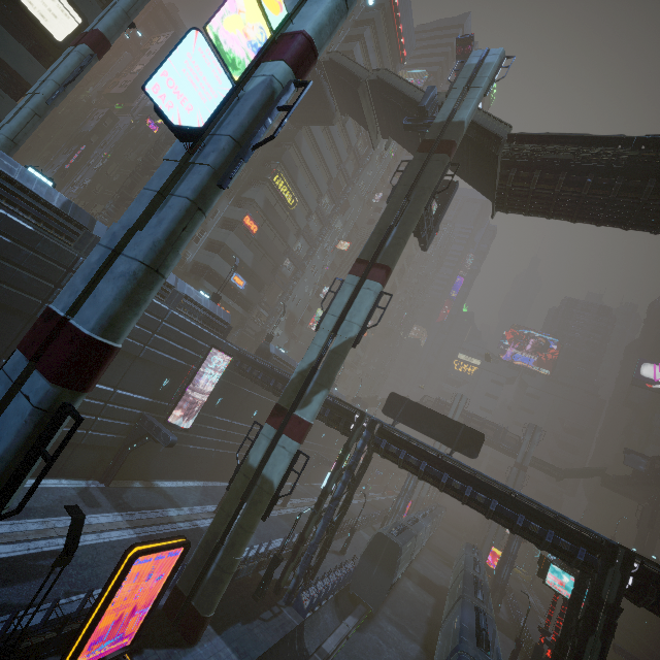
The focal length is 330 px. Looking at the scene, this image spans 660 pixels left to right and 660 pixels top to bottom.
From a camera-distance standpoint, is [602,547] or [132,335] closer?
[602,547]

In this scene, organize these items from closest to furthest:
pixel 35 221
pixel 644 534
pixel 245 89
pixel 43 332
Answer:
pixel 43 332 < pixel 245 89 < pixel 35 221 < pixel 644 534

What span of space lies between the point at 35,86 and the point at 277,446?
854 inches

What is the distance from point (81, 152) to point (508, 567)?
73294 millimetres

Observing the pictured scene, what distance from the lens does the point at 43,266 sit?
51.8 ft

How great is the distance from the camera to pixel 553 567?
74.0 feet

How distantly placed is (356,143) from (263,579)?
52.7 meters

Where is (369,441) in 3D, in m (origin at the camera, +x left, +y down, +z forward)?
(-2.70, 7.60, 22.42)

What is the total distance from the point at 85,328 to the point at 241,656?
1650cm

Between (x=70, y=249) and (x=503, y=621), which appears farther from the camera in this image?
(x=503, y=621)

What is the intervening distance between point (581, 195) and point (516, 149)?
4.51m

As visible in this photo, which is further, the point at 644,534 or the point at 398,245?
the point at 644,534

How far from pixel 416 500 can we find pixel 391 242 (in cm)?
6288

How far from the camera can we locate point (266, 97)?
8078mm

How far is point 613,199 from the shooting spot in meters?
17.7

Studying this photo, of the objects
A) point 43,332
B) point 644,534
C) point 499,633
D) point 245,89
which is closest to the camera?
point 43,332

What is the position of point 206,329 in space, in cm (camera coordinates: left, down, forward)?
(950, -4, 2544)

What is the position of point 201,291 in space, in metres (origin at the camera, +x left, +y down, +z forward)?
(10.07, -3.03, 25.89)

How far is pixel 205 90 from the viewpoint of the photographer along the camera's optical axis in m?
7.54

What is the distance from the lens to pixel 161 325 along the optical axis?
21797mm

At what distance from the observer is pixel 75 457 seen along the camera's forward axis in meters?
20.2

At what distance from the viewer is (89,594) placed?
40.1 feet

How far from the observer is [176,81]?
7004 mm
